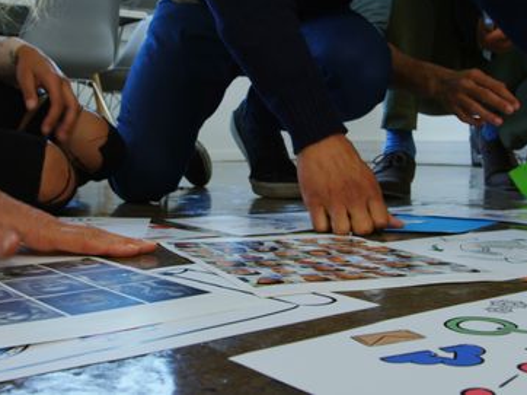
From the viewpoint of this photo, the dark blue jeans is 5.6 feet away.
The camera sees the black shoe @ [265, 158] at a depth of 6.5 feet.
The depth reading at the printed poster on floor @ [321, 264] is 3.5 feet.
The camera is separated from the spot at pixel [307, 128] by 4.0 feet.
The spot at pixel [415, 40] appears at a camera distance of 6.6 feet.
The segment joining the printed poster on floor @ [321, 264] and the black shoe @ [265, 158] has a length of 3.1 feet.
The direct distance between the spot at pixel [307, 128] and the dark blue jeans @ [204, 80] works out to 1.6 feet.
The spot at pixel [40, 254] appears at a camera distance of 3.5 feet.
